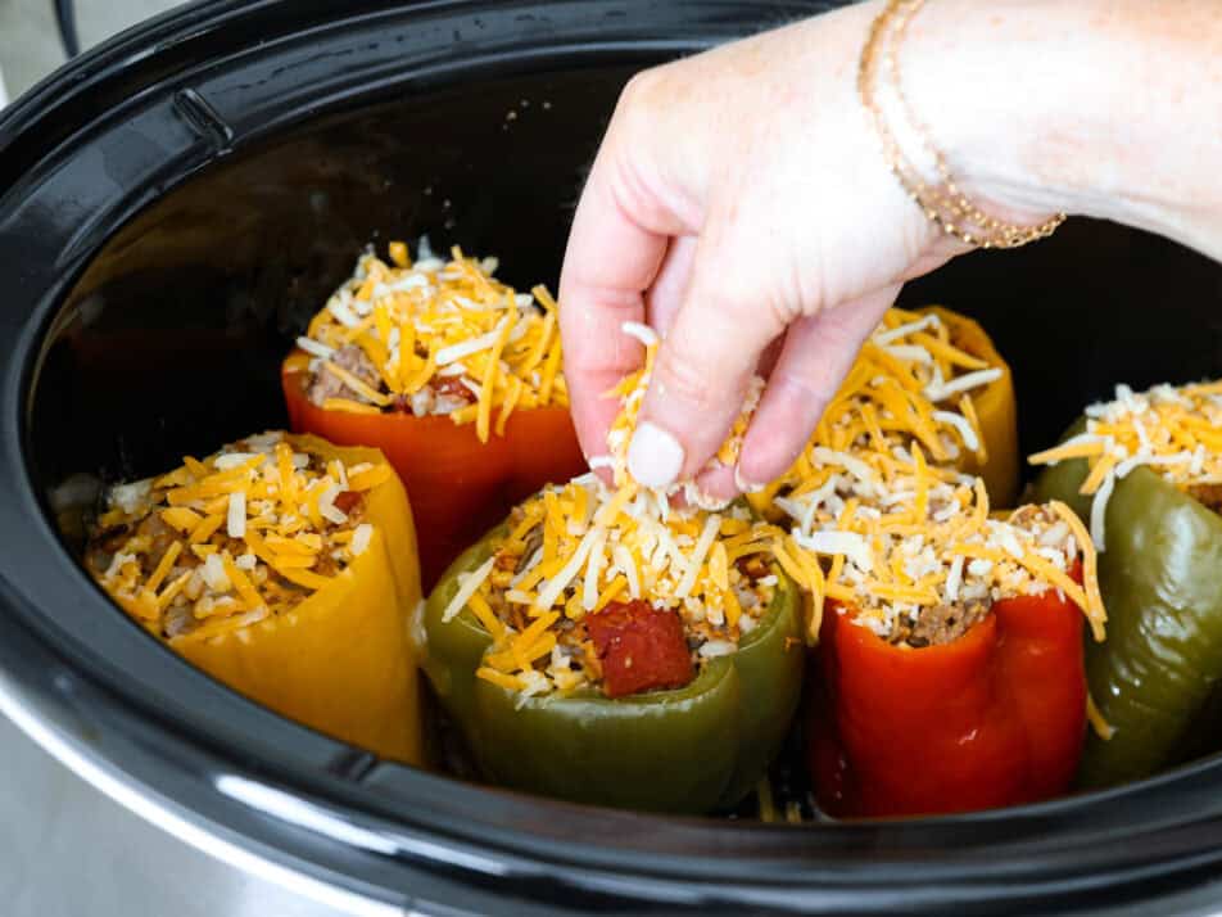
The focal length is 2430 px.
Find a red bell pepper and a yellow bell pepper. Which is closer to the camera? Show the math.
Red bell pepper: at (447, 461), depth ≈ 61.4 cm
Yellow bell pepper: at (336, 632), depth ≈ 55.0 cm
Comparison: 55.0 < 61.4
Answer: yellow bell pepper
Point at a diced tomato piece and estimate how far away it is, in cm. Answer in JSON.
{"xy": [639, 647], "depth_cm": 54.3}
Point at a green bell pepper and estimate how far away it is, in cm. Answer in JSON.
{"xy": [625, 730], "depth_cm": 53.7}
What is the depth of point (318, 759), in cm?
44.2
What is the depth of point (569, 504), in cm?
57.5
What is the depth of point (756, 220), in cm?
49.8
